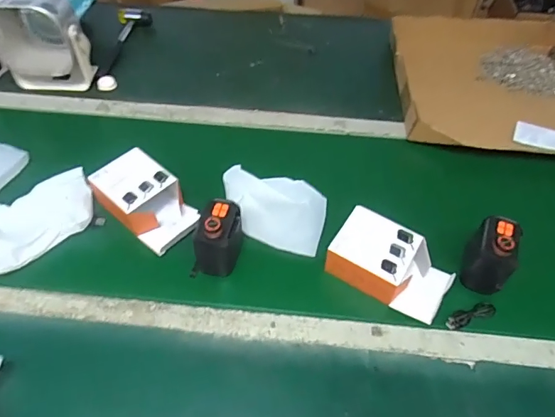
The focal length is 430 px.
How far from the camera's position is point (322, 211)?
2.280 feet

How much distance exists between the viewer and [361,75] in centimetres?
96.5

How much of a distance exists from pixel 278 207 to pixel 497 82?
616 mm

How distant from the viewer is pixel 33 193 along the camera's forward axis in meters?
0.73

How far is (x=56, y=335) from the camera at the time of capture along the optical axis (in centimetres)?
58.1

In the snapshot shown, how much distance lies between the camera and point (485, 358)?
588mm

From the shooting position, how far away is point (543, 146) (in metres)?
0.81

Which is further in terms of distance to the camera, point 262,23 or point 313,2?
point 313,2

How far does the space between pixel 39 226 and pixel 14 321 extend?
0.16 metres

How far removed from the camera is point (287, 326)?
1.992ft

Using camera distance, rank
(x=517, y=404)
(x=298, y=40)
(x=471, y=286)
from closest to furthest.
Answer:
(x=517, y=404) < (x=471, y=286) < (x=298, y=40)

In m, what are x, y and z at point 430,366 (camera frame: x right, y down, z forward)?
(0.203, 0.210, 0.576)

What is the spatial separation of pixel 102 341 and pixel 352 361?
33.5 centimetres

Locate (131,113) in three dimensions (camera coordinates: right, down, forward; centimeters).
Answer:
(-29.4, -19.1, 87.2)

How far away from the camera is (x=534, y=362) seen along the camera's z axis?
1.942 ft

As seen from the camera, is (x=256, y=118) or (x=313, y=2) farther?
(x=313, y=2)

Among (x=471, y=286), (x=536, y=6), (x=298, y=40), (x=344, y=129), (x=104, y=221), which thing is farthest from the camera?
(x=536, y=6)

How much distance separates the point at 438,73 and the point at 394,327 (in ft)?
2.17

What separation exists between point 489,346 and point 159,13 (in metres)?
1.02

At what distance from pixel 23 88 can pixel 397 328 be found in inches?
33.83

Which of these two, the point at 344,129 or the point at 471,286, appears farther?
the point at 344,129

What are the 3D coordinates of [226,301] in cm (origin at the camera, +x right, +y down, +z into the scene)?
(-8.2, 14.8, 69.0)

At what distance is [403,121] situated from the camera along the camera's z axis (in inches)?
34.06
